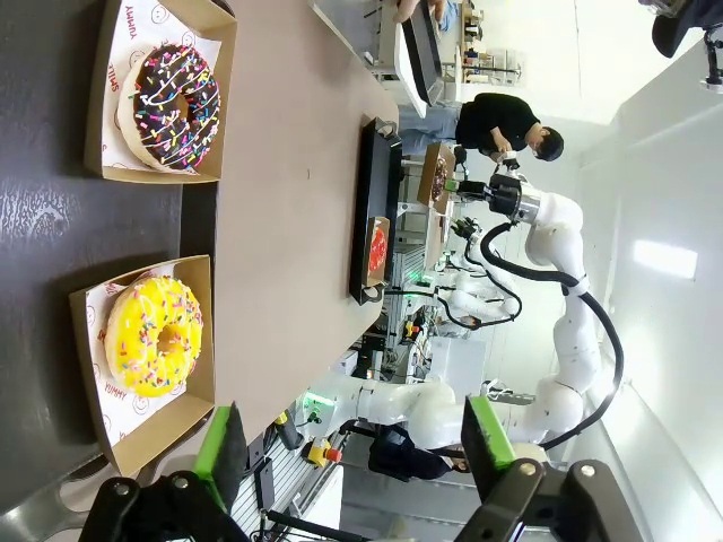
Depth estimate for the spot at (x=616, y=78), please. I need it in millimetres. ~3480 mm.
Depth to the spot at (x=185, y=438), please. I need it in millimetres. ~327 mm.
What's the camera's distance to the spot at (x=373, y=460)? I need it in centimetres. ~299.7 cm.
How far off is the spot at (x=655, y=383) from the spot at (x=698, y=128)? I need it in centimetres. ~173.4 cm.
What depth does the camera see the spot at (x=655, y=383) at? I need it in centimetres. ~223.3 cm.
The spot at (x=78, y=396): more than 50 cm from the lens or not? Nope.
